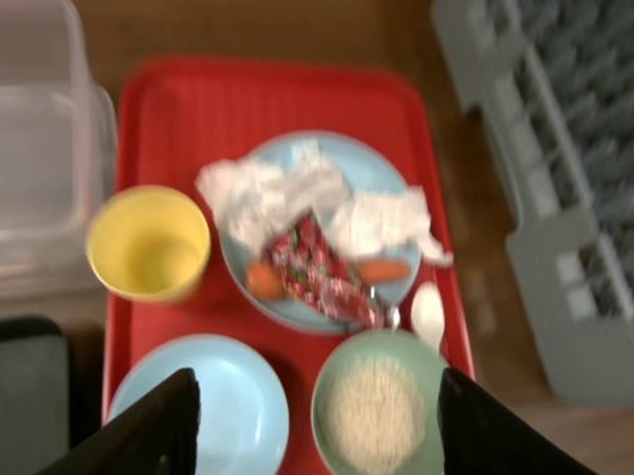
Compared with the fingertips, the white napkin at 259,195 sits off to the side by 5.2 centimetres left.
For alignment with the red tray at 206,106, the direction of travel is left.
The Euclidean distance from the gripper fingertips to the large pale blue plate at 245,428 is 26.9 centimetres.
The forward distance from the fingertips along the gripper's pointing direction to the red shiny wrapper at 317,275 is 22.7 centimetres.
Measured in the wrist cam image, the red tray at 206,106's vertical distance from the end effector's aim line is 0.5 centimetres up.
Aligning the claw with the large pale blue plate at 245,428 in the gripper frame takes 6.1 centimetres left and 20.6 centimetres down.
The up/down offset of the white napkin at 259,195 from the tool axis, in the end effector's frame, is 5.0 centimetres down.
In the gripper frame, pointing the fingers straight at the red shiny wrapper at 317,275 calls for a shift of 0.5 centimetres left and 10.6 centimetres down.
